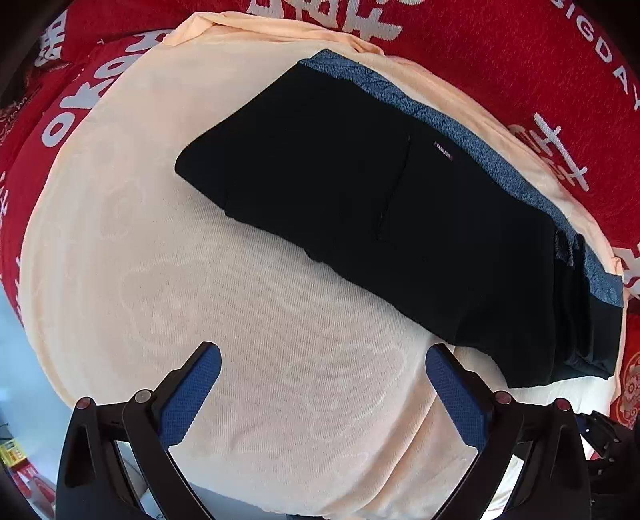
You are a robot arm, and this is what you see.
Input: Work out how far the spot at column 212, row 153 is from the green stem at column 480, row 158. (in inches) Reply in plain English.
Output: There isn't a green stem in this view.
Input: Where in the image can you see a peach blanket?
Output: column 160, row 260
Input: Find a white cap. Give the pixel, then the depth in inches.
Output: No white cap in view, so I can't say.
